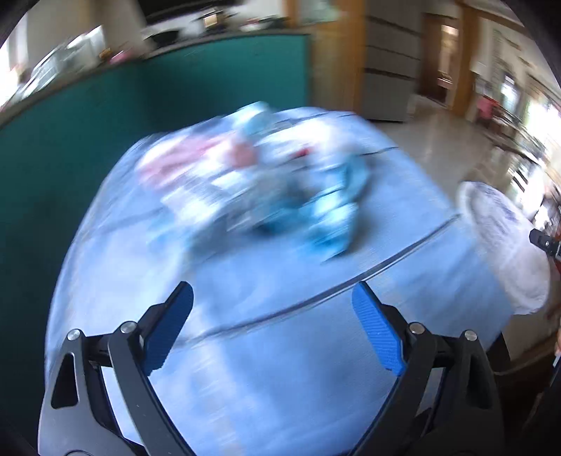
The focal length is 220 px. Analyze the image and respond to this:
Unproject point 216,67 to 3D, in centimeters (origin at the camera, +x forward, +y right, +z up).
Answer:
(123.5, -40.6, 116.3)

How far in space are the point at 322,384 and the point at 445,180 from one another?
4.952 feet

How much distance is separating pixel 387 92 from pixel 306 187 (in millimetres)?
1885

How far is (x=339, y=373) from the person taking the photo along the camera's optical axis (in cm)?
11.9

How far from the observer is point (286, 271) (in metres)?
0.18

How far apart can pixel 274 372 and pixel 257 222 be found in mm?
129

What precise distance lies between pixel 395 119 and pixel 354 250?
6.889 feet

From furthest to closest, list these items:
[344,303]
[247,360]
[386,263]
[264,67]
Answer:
[264,67] > [386,263] > [344,303] > [247,360]

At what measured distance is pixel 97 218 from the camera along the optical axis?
24.1 centimetres

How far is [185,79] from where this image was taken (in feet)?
4.08

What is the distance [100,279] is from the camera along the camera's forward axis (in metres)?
0.18

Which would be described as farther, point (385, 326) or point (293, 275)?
point (293, 275)

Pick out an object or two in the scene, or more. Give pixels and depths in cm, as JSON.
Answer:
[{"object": "pale blue cloth-covered table", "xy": [267, 351], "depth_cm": 13.5}]

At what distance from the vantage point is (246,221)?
19.8 centimetres

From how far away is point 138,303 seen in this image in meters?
0.16

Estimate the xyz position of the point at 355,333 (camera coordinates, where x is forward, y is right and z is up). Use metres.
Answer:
(0.138, 0.063, -0.081)

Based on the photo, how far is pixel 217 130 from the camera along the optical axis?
38.4 centimetres
